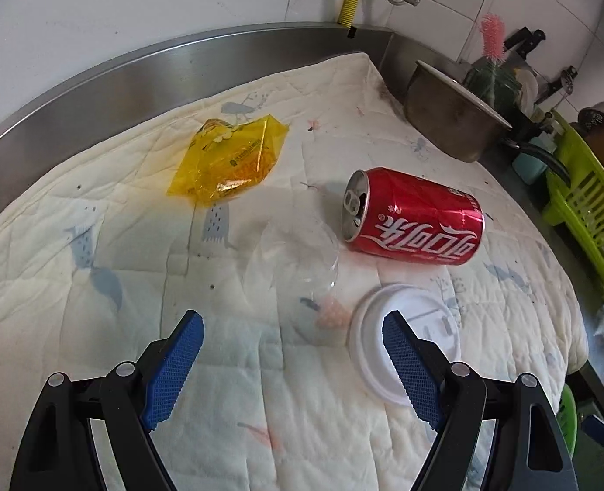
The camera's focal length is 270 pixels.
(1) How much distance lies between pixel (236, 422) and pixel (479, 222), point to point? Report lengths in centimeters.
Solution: 22.1 cm.
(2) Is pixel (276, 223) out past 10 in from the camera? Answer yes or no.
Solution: No.
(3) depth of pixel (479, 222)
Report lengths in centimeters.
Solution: 17.9 cm.
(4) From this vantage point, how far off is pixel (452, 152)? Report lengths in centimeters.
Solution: 34.0 cm.
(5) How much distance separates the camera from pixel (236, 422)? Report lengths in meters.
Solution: 0.129 m.
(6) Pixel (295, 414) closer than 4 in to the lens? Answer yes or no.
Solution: No.
